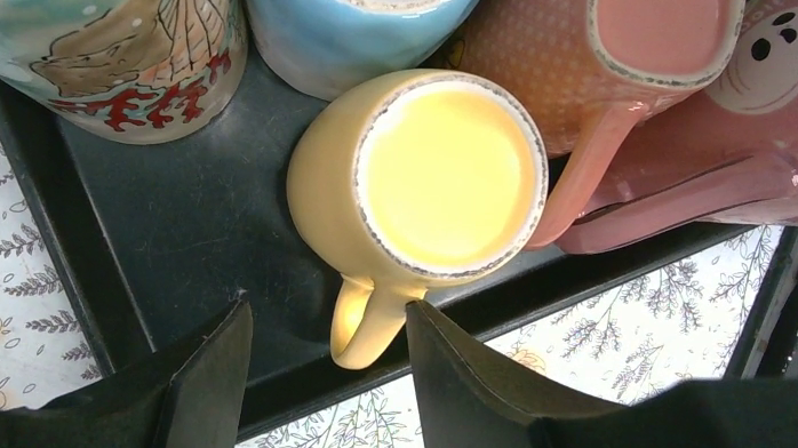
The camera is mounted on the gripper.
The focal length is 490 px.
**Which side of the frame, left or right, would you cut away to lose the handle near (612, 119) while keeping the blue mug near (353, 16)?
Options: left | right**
right

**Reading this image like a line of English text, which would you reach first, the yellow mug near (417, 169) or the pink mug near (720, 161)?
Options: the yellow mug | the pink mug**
the yellow mug

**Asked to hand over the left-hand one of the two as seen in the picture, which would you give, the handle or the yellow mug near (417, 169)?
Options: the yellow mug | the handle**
the yellow mug

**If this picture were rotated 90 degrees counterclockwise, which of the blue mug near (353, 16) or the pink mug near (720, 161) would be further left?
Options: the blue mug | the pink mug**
the blue mug

